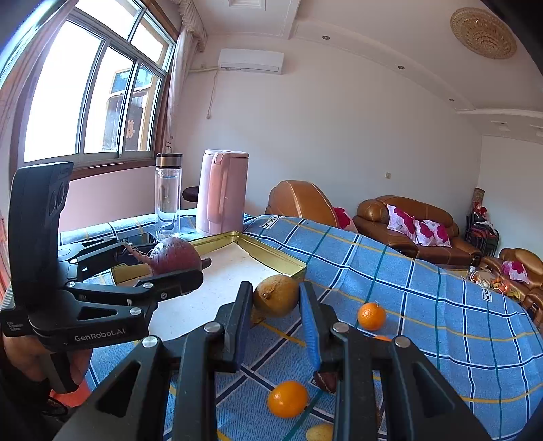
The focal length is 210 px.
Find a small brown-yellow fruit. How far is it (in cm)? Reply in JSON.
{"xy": [276, 295], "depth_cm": 11.0}
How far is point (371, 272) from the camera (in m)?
0.411
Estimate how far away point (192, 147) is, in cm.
232.3
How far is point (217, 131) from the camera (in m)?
2.283
